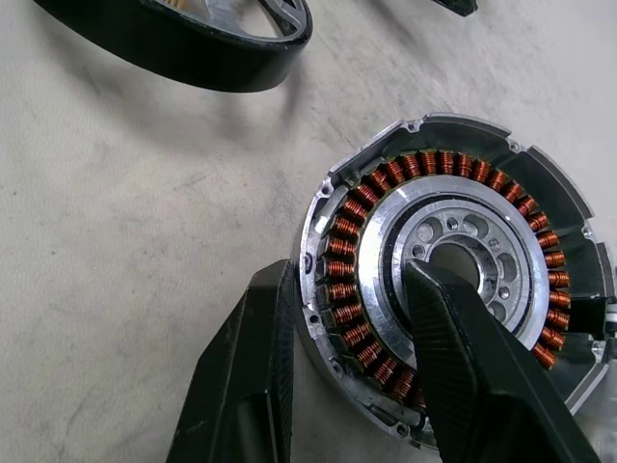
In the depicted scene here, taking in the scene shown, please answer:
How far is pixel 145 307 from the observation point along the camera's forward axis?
0.307 feet

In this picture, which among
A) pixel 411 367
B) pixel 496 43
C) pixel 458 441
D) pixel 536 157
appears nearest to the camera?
pixel 458 441

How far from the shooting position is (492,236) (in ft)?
0.364

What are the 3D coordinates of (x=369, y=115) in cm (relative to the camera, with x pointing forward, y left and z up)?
(14.5, -2.5, 4.5)

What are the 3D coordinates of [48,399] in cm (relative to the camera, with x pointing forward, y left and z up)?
(8.0, 5.5, -3.6)

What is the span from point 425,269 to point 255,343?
0.150 feet

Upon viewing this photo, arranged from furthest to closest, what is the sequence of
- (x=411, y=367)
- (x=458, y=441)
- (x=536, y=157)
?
1. (x=536, y=157)
2. (x=411, y=367)
3. (x=458, y=441)

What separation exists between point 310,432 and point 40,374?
6.8cm

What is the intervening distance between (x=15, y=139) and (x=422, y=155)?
0.108 meters

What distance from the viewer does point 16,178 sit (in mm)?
89

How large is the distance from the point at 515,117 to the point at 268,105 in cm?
13.5

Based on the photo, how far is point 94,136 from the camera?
0.323ft

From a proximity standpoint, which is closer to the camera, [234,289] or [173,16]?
[173,16]

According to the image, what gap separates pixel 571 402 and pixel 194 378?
10.4 centimetres

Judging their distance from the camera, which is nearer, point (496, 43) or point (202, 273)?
point (202, 273)

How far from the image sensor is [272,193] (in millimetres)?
117

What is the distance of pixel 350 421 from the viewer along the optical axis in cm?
10.8

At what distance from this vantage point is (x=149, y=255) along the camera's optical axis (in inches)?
3.81

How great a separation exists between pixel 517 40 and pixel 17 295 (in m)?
0.255

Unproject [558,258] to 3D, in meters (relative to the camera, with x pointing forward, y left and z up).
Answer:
(0.115, -0.078, -0.008)

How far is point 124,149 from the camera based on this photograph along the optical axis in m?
0.101

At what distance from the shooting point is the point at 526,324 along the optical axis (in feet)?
0.348
